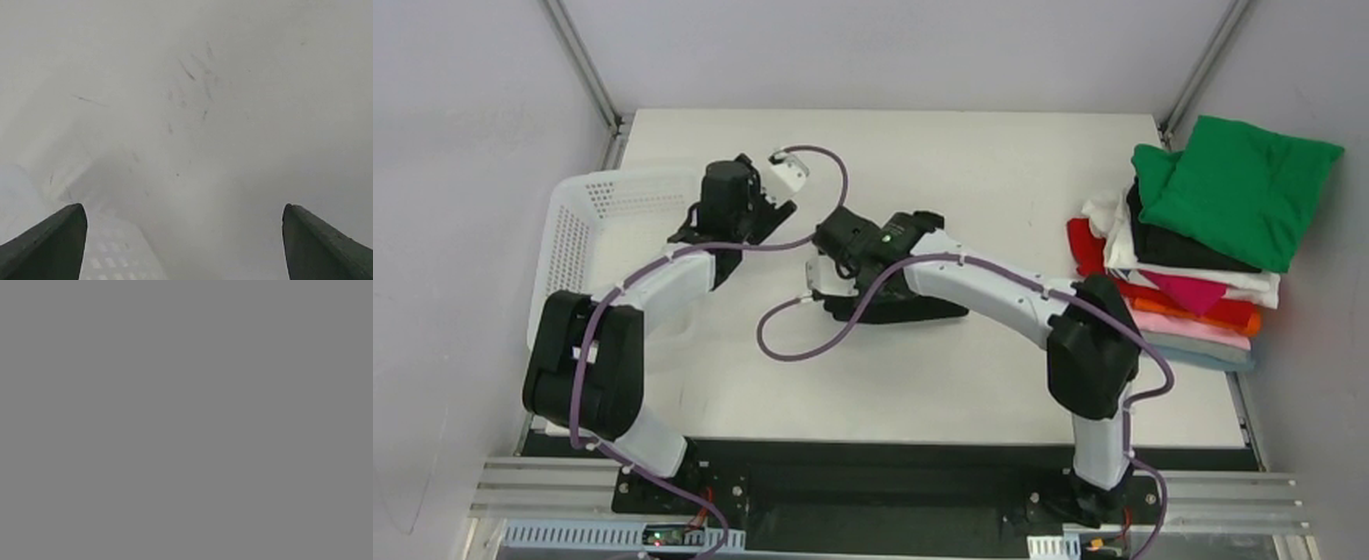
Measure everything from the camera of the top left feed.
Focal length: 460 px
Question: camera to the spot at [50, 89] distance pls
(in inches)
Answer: 15.2 inches

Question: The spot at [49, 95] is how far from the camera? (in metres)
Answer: 0.387 metres

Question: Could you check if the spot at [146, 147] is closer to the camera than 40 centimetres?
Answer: Yep

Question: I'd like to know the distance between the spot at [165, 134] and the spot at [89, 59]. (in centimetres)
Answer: 9.9 centimetres

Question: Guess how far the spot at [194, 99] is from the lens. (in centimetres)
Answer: 29.5 centimetres

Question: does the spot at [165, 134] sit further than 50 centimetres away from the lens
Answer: Nope

